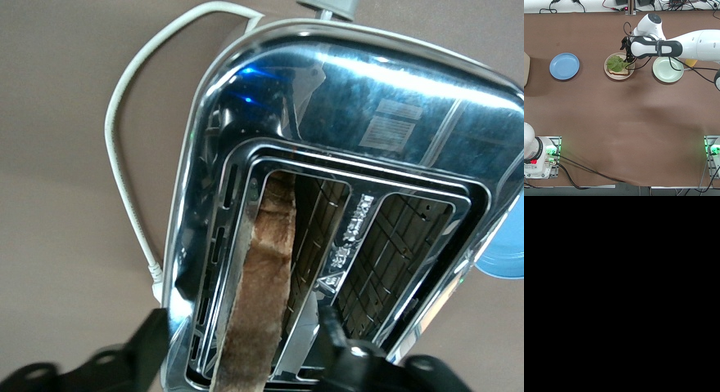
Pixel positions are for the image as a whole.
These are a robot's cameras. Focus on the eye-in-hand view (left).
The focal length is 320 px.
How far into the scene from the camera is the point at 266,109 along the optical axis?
0.358 ft

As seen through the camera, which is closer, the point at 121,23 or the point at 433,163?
the point at 433,163

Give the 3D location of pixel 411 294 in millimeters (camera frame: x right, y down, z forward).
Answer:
(80, 52, 171)

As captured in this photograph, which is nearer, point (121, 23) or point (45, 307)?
point (121, 23)

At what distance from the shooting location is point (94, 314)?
40.6cm

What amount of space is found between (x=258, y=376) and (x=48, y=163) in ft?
0.92

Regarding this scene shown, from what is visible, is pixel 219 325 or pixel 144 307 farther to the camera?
pixel 144 307

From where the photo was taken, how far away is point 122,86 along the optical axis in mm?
269

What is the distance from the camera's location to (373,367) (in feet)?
0.34

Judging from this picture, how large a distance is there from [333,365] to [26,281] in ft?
1.30

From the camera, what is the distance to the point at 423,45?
0.11 m

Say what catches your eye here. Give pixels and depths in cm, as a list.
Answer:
- toaster (408,107): 11.2 cm

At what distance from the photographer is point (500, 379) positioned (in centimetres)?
57.8

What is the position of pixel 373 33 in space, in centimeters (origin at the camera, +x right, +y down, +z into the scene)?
(3.6, -5.5, 10.5)

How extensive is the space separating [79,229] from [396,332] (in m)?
0.32

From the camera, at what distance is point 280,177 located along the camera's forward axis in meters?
0.14

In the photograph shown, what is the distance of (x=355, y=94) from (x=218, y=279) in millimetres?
99

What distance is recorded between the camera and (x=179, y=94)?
10.92 inches
